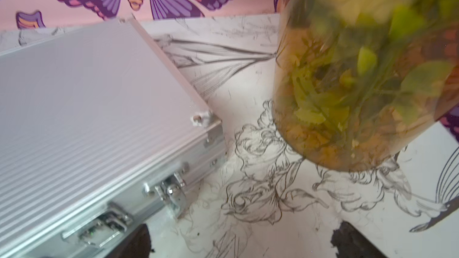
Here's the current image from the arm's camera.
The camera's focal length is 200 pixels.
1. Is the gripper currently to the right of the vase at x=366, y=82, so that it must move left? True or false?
false
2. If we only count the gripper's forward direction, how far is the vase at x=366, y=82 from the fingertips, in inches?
roughly 2.4 inches
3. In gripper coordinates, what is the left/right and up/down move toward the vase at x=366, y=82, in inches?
right by 3.0 inches, up by 2.0 inches
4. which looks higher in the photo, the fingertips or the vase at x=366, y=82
the vase at x=366, y=82
